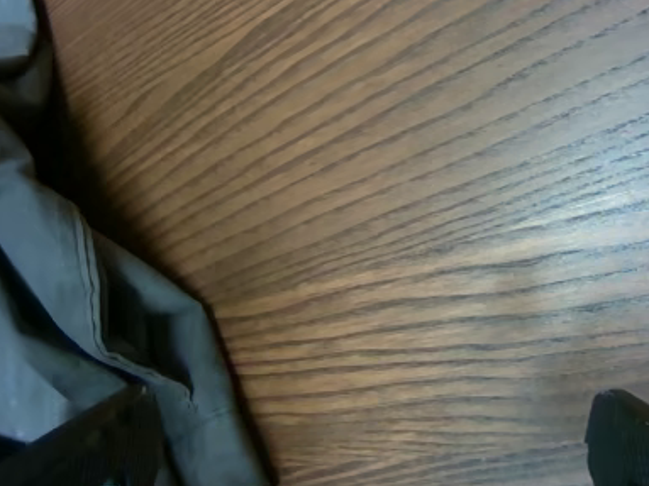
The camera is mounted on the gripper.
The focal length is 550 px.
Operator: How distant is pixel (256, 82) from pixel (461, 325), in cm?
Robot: roughly 14.1 centimetres
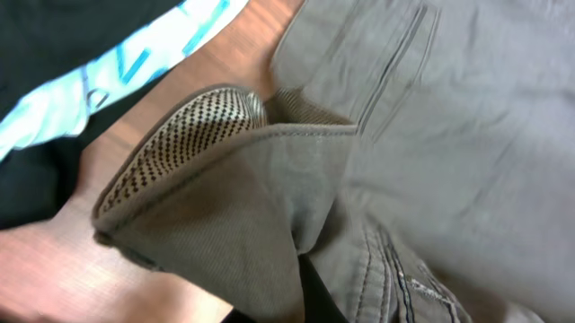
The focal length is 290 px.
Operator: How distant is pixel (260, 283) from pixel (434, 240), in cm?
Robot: roughly 25.8 centimetres
